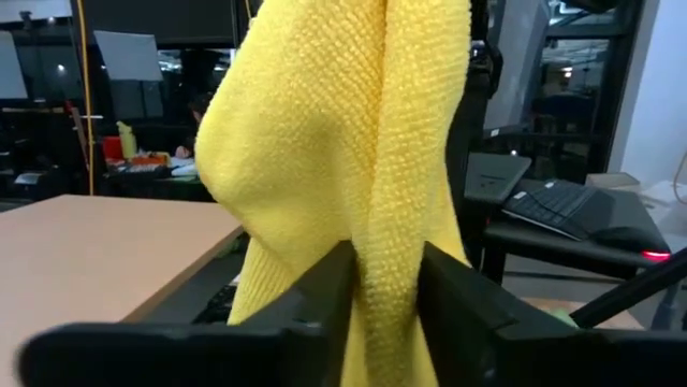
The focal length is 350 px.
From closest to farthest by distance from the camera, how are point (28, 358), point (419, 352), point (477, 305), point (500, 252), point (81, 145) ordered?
point (28, 358) < point (477, 305) < point (419, 352) < point (500, 252) < point (81, 145)

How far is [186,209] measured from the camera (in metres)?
1.050

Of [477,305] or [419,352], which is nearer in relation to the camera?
[477,305]

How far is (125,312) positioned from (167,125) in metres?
3.095

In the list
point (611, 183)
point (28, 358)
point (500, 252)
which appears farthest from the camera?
point (611, 183)

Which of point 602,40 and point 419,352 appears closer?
point 419,352

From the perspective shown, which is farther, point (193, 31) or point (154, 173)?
point (193, 31)

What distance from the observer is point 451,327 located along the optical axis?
0.076 metres

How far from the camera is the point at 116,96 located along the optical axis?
3131mm

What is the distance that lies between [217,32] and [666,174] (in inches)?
148.52

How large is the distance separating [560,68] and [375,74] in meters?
3.544

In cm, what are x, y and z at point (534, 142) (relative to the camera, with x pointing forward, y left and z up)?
(318.8, -172.6, 50.4)

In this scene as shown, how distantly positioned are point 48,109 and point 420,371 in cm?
238.2

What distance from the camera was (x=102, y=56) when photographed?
280.6cm

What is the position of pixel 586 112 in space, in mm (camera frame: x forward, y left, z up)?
(2975, -2072, 732)

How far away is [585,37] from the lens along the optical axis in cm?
282.4

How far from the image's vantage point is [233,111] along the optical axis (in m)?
0.111

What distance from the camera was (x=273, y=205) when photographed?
0.115m

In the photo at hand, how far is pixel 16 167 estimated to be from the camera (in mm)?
1909

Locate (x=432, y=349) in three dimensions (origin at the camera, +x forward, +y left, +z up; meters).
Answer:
(0.091, -0.022, -0.040)

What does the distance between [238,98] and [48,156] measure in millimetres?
2354

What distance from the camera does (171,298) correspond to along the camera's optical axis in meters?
0.673

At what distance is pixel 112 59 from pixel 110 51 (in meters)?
0.065
